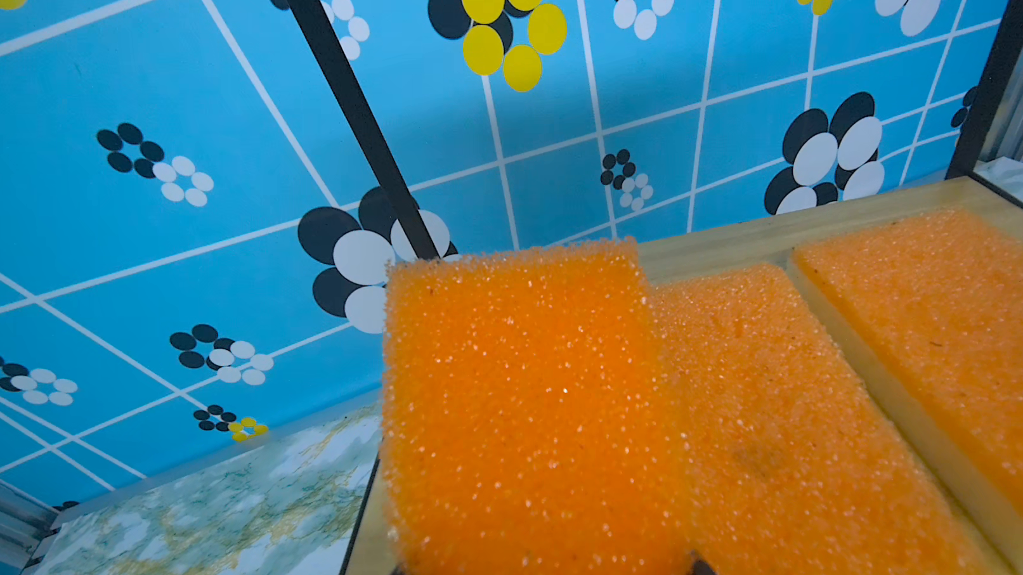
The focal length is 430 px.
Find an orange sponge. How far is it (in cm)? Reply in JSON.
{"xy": [538, 496], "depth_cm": 8.6}
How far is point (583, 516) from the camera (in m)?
0.09
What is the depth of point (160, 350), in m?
0.41
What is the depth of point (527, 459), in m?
0.09
